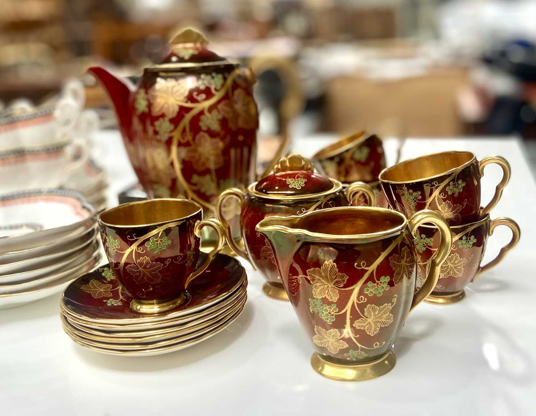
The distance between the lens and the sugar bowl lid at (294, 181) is 67.4 centimeters.
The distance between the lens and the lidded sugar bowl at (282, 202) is 66.1 centimeters.
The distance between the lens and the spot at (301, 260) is 57.3 centimeters.
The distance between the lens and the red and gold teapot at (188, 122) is 77.4 centimeters.
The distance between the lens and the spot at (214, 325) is 62.0 centimeters.
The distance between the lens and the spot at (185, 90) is 77.6 centimeters.
